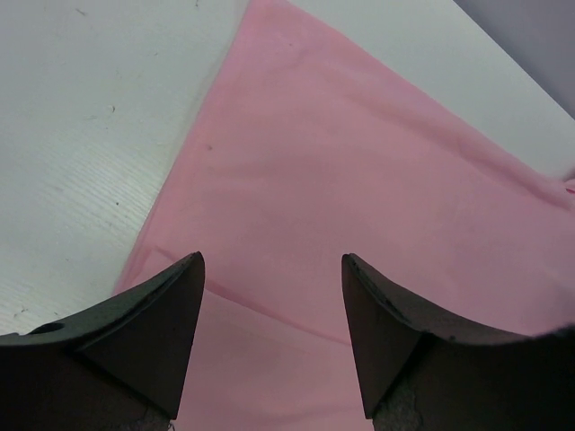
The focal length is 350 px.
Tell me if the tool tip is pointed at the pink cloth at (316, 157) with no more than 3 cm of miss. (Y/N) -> N
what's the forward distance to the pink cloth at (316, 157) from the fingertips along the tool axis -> Close to 153 mm.
